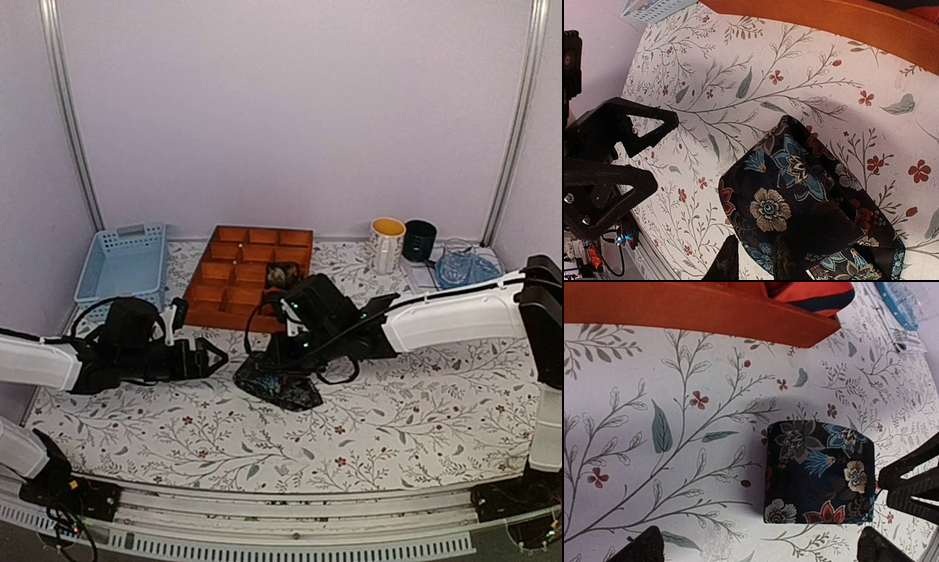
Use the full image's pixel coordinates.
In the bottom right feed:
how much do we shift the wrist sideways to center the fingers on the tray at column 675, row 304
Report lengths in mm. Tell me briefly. For the tray at column 675, row 304: 57 millimeters to the left.
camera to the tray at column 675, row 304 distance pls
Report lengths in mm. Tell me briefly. 148 millimeters, roughly.
